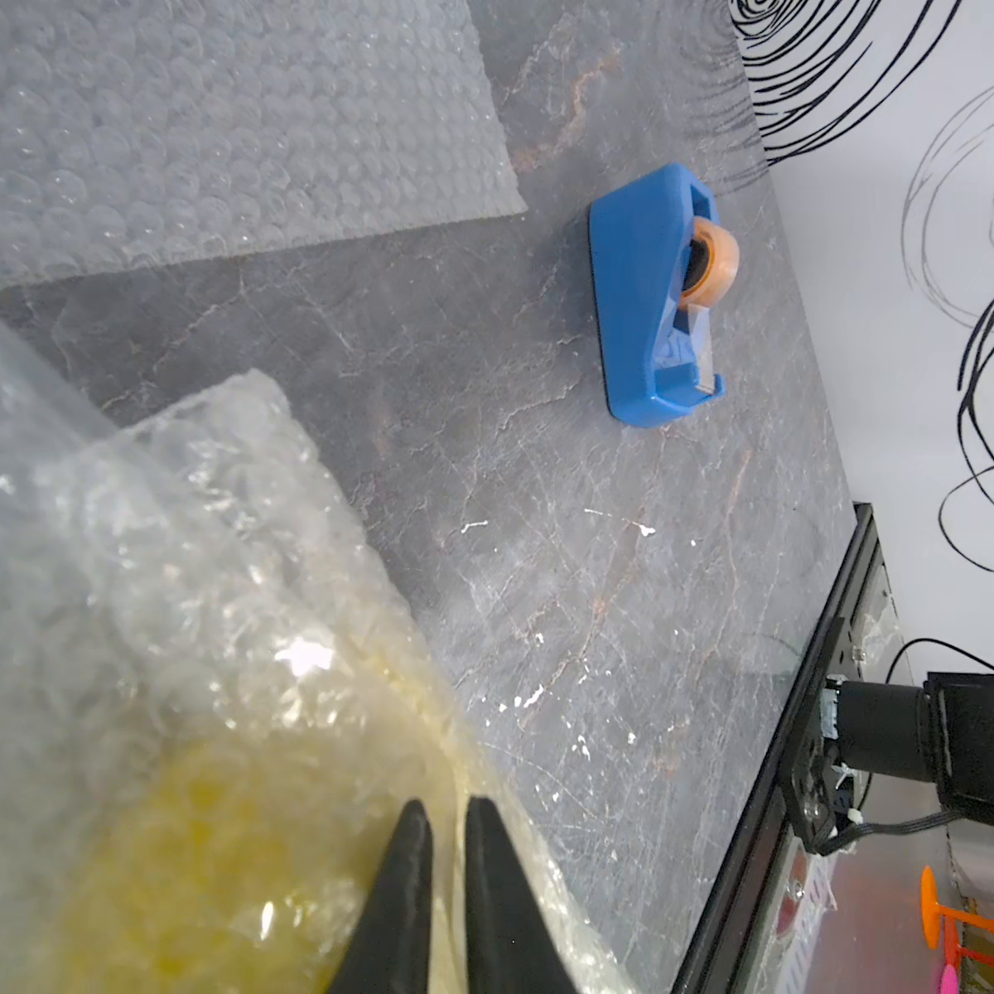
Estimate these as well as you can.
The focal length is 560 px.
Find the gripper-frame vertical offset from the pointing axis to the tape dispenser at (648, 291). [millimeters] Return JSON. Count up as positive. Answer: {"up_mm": 50}
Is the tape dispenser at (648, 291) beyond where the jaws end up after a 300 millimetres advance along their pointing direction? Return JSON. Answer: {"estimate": false}
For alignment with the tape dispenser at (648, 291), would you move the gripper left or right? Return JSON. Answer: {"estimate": "right"}
